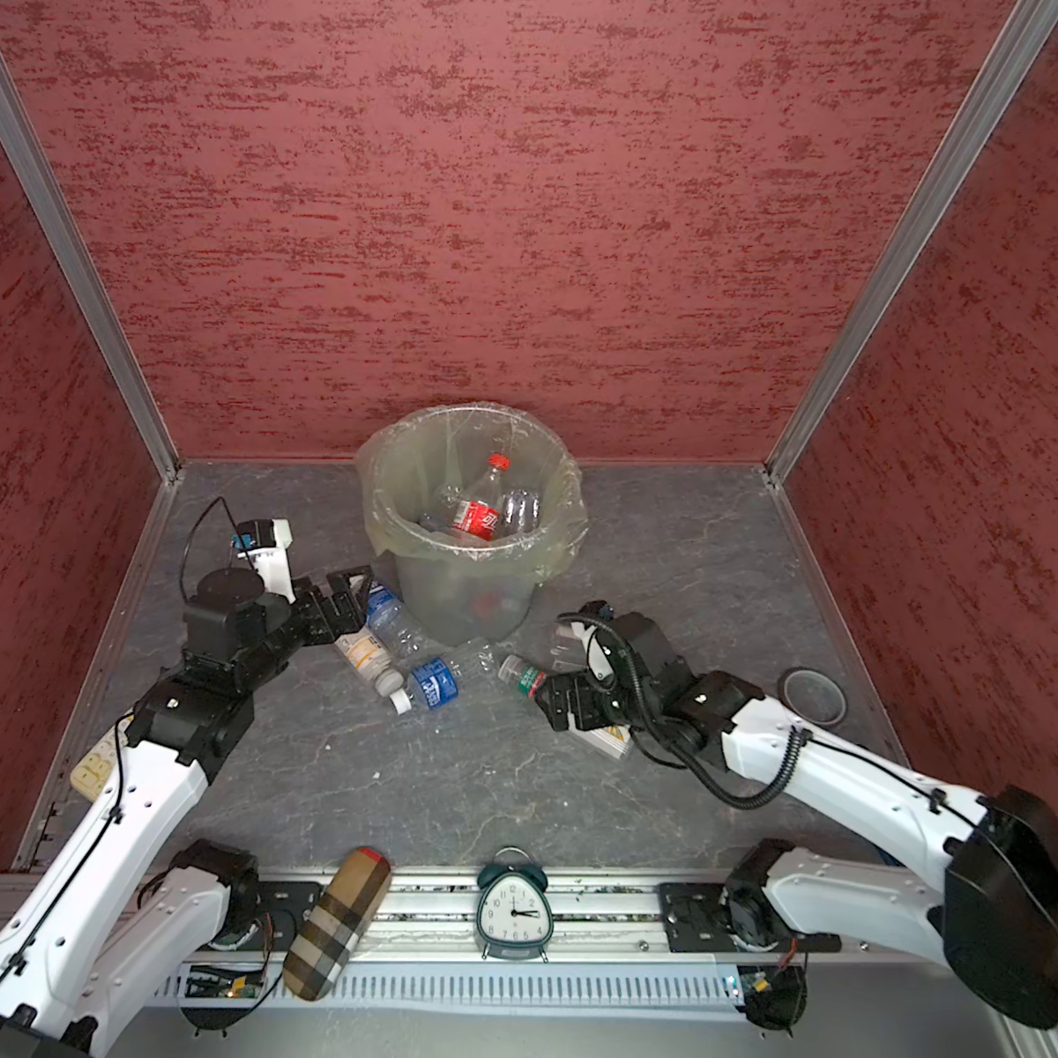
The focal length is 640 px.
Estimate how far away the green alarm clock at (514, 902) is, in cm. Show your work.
Physical size ≈ 8.4 cm
Edge pixels: (477, 902), (550, 902)
Size in pixels = 550 − 477 = 73 px
Distance from the camera = focal length × physical size / size in pixels = 640 × 8.4 / 73 = 73.6 cm
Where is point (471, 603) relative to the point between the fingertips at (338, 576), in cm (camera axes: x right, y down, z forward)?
16.6, 5.5, 18.0
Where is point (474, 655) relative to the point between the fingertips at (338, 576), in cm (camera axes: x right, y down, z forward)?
17.1, 12.7, 15.6
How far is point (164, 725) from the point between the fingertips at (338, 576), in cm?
27.8
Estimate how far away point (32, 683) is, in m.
0.880
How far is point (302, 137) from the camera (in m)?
0.815
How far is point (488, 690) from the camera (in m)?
0.948
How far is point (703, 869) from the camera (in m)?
0.805
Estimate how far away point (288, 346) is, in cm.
106.9
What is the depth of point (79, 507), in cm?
99.0
